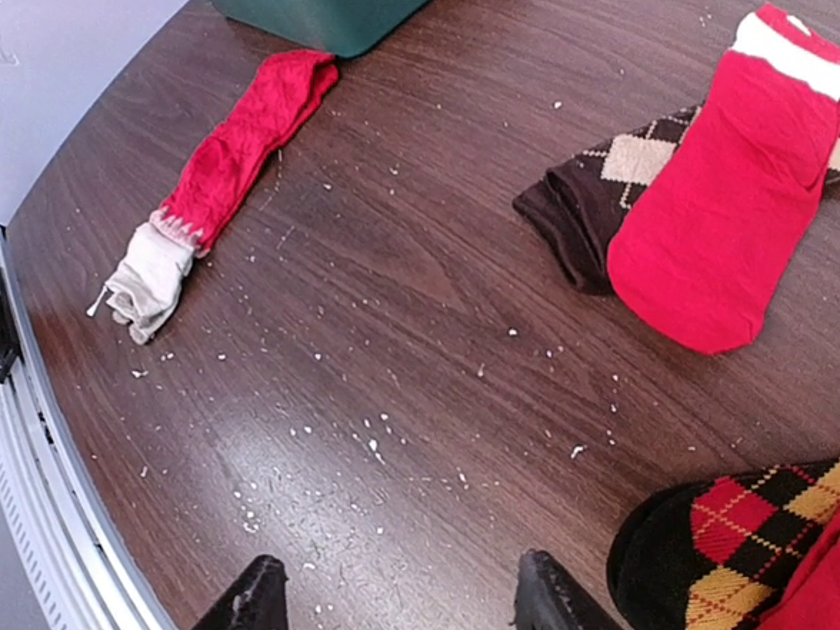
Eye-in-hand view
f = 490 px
What's the left-right and up-down distance between where the gripper is pointing and the red sock at (703, 247)? Measure in centimeters. Digits only. Positive means right and down.
=> 14.6, -4.0
How much does the wrist need to advance for the fingertips to be even with the red sock at (703, 247)? Measure in centimeters. Digits only.
=> 13.2
